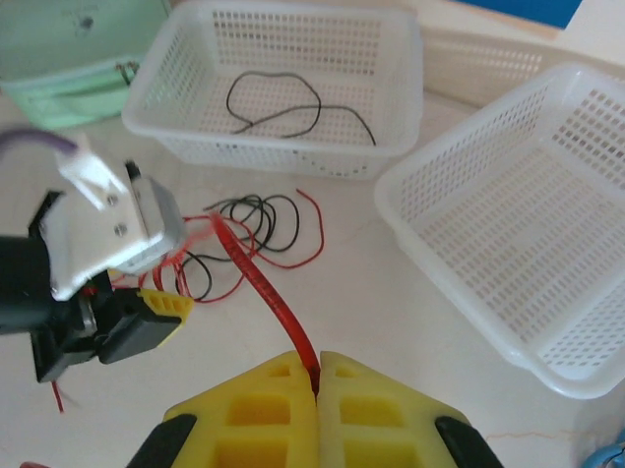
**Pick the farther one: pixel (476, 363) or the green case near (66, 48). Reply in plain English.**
Farther: the green case near (66, 48)

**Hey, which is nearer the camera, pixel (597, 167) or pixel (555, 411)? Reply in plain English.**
It's pixel (555, 411).

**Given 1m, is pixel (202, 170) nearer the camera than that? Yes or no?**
yes

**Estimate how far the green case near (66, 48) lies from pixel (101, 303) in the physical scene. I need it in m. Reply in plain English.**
That's roughly 0.489m.

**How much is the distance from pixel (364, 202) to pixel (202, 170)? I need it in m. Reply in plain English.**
Roughly 0.229m in a straight line.

